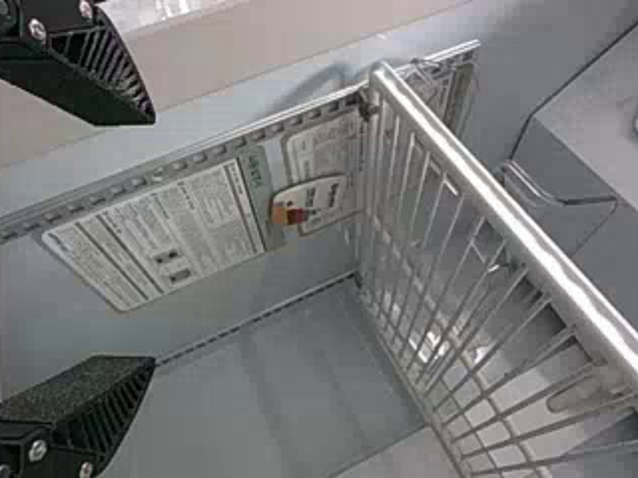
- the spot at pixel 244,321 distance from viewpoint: 19.9 inches
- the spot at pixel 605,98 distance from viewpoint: 15.6 inches
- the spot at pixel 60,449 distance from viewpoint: 4.7 inches
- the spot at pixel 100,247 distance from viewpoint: 12.3 inches
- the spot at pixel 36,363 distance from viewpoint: 15.2 inches
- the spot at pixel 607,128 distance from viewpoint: 15.4 inches
